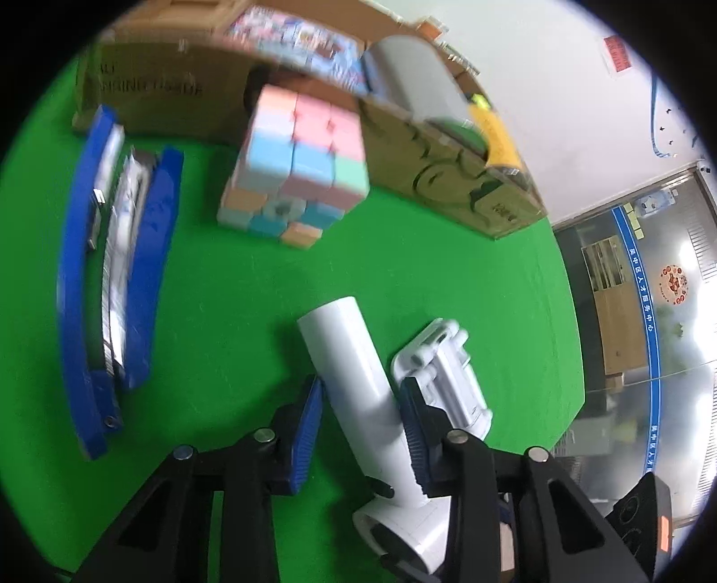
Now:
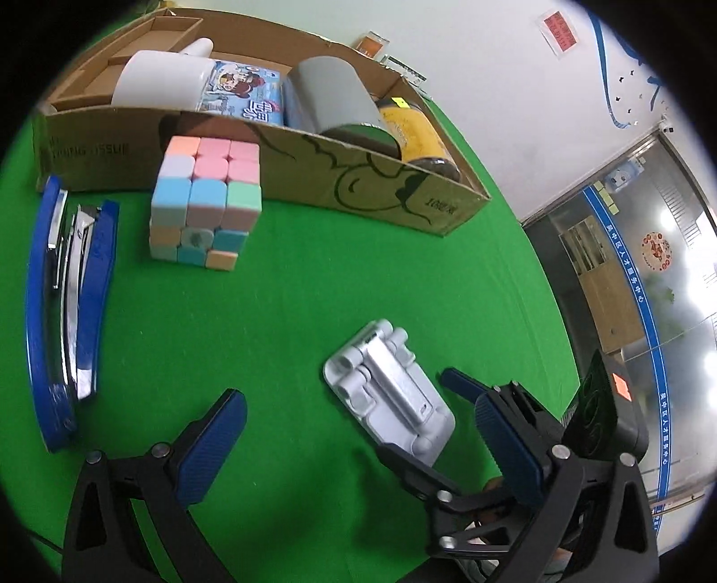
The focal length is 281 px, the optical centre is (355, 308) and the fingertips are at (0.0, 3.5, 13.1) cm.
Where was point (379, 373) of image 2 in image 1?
[443, 373]
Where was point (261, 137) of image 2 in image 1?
[363, 112]
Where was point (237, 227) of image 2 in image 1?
[336, 204]
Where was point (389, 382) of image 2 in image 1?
[450, 383]
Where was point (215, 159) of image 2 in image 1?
[316, 125]
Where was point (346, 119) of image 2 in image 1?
[445, 113]
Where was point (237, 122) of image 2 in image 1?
[341, 92]
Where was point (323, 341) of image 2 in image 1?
[390, 333]
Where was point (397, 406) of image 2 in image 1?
[452, 406]
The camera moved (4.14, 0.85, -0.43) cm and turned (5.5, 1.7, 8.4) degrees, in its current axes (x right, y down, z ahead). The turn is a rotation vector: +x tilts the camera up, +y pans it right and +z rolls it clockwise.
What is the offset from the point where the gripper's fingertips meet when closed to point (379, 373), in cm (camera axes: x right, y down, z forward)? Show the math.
Match in image 1: (443, 373)
Lens distortion: small
With the camera's turn undone = (443, 373) rotated by (-5.5, -1.7, -8.4) degrees = (447, 388)
Parallax in x = 447 - 379 = 68 px
Pixels from centre = 447 - 355 = 92 px
Depth = (focal length * move right - pixels from centre * move ahead) / parallax = (281 * 4.14 - 92 * (-0.43)) / 68 = (1163.34 - (-39.56)) / 68 = 1202.9 / 68 = 17.7 cm
Right of the camera = (x - centre x) * depth / focal length = (379 - 355) * 17.7 / 281 = 1.5 cm
Down from the camera = (y - centre y) * depth / focal length = (373 - 308) * 17.7 / 281 = 4.1 cm
Offset = (right, down, depth) - fingertips = (1.5, 4.1, 17.7) - (0.0, 3.5, 13.1) = (1.5, 0.6, 4.6) cm
Between the fingers? no
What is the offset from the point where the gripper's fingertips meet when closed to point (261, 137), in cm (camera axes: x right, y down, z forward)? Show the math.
Match in image 1: (363, 112)
Lens distortion: too large to triangulate
Depth ~ 13.9 cm
Right of the camera ~ -5.7 cm
Down from the camera ~ -10.3 cm
Offset = (right, down, depth) - fingertips = (-5.7, -10.3, 13.9) - (0.0, 3.5, 13.1) = (-5.7, -13.8, 0.8) cm
Between the fingers? no
